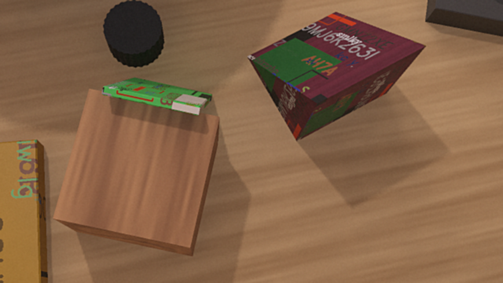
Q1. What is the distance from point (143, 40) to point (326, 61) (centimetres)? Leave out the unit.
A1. 10

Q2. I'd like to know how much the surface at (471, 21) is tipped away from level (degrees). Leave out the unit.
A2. 90

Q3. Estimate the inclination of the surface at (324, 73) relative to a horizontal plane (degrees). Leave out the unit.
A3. 52

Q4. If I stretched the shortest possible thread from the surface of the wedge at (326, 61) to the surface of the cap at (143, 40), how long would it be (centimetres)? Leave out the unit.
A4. 5

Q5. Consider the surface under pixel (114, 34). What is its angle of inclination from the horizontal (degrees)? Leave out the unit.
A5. 0

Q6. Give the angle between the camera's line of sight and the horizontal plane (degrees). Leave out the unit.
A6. 76

